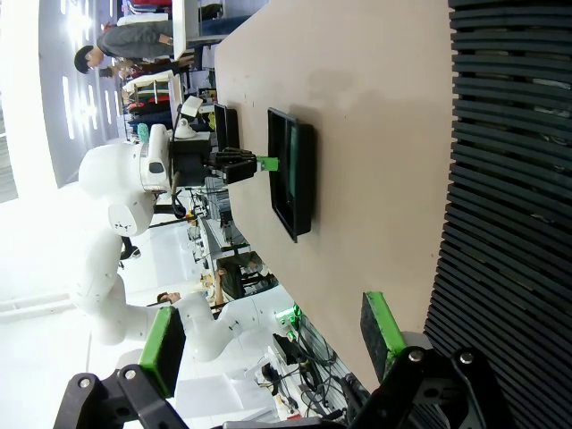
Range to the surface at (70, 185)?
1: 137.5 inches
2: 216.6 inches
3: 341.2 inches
1
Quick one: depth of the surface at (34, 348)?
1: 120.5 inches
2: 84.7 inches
1
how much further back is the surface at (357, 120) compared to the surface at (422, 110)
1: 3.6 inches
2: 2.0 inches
1
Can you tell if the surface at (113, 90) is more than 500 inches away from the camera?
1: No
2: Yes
1
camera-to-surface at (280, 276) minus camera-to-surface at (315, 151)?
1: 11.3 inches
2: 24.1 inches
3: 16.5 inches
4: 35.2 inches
1
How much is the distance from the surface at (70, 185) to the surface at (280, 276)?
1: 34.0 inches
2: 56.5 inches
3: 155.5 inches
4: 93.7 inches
3
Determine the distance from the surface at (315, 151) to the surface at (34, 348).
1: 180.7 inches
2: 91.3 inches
1
